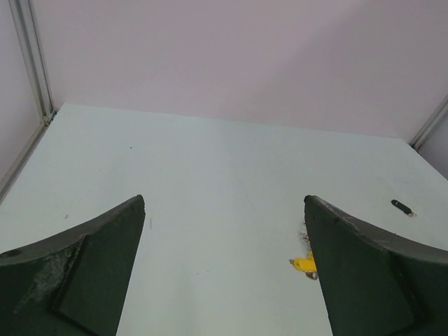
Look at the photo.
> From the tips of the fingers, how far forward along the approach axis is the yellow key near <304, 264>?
~9.5 cm.
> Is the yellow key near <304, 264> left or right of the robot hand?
Right.
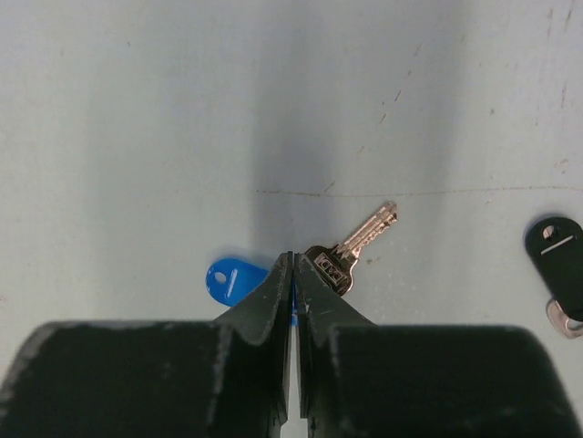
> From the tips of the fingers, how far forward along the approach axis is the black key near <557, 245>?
~0.6 cm.
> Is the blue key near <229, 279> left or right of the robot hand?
Left.
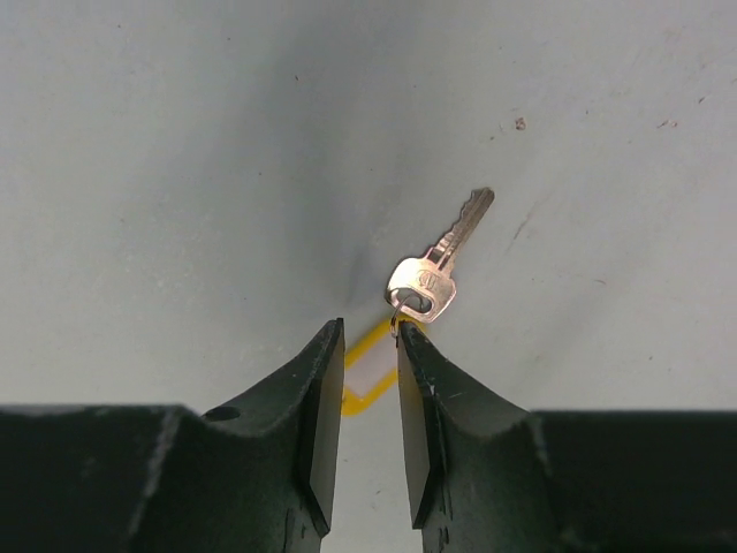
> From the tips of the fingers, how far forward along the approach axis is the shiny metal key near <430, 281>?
~2.2 cm.
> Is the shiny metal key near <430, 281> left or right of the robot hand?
Right.
